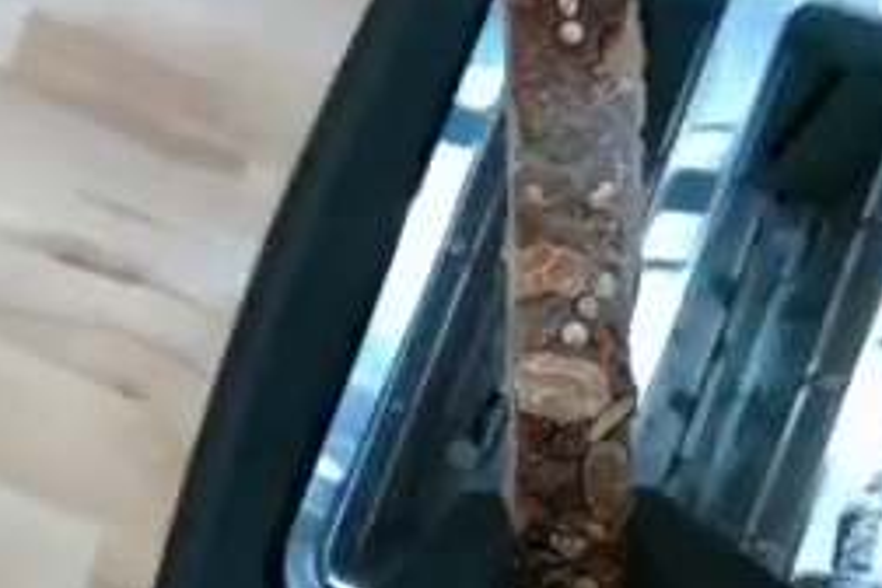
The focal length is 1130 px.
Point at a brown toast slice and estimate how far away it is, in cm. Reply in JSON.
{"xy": [561, 204], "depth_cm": 9.4}
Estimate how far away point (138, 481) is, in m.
0.374
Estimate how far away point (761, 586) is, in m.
0.081
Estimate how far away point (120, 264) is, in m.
0.380
